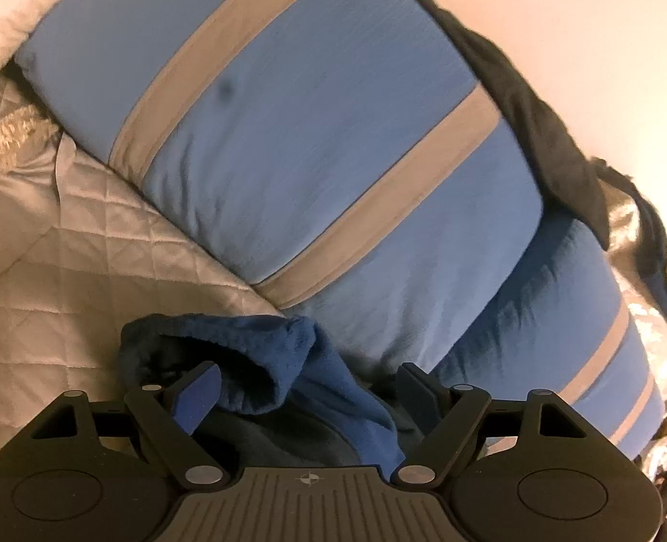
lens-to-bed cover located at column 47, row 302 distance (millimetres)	184
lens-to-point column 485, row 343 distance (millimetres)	372
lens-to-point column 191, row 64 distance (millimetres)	224
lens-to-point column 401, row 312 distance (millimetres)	336
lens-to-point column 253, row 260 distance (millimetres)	312
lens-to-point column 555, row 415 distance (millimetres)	77
